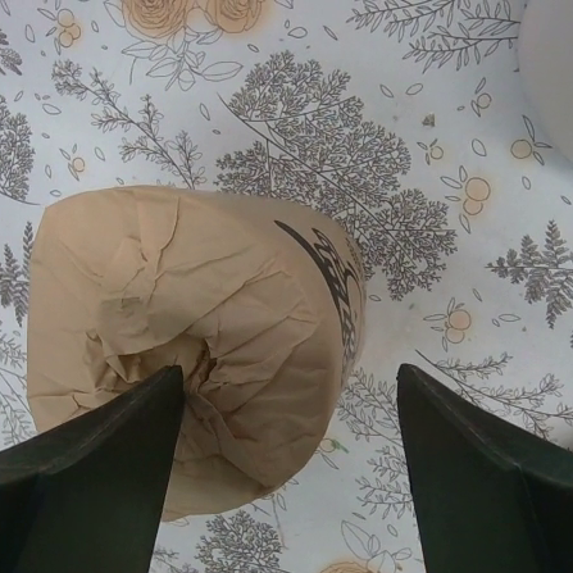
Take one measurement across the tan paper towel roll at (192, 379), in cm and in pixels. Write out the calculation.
True size ≈ 9.6 cm
Opposite edges: (187, 514), (201, 192)
Size in the image = √((201 − 187)² + (514 − 192)²) = 322 px
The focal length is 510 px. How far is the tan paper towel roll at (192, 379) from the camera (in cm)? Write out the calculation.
Depth = focal length × true size ÷ size in the image = 510 × 9.6 ÷ 322 = 15.2 cm
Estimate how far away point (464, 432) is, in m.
0.093
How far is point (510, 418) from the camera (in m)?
0.240
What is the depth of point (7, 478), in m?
0.066
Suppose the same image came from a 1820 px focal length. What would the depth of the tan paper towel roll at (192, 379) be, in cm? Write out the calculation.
Depth = focal length × true size ÷ size in the image = 1820 × 9.6 ÷ 322 = 54.3 cm
